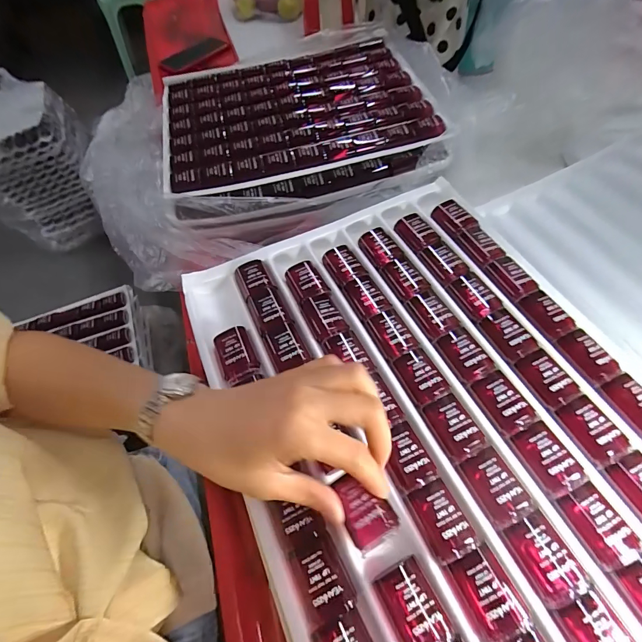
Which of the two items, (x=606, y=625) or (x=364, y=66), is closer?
(x=606, y=625)

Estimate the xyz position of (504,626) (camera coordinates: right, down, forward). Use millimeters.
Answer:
(101, 169, 212)

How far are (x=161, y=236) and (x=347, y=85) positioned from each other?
36.4 cm

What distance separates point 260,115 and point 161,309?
0.524m

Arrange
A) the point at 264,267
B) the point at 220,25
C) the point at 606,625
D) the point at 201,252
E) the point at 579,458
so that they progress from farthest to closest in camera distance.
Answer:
1. the point at 220,25
2. the point at 201,252
3. the point at 264,267
4. the point at 579,458
5. the point at 606,625

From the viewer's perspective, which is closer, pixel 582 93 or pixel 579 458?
pixel 579 458

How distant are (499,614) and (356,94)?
603 mm

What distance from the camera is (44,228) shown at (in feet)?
4.842

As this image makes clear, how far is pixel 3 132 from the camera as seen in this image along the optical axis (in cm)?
123.5

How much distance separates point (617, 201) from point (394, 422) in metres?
0.421

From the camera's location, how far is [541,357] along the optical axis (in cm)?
29.1

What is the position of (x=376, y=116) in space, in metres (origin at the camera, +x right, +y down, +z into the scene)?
(0.078, -0.289, 0.512)

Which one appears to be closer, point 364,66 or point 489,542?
point 489,542

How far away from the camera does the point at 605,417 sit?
0.266m

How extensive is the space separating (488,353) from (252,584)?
279mm

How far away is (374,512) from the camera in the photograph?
0.222 m

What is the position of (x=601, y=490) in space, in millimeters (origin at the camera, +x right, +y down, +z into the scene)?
(178, 108, 243)

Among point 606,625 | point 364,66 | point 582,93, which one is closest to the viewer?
point 606,625

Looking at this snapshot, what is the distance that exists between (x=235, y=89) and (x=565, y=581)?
0.714 meters

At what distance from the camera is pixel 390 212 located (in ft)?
1.309

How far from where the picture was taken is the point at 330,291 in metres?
0.336

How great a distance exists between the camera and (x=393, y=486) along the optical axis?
253 mm

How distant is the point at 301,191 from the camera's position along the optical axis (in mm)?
483
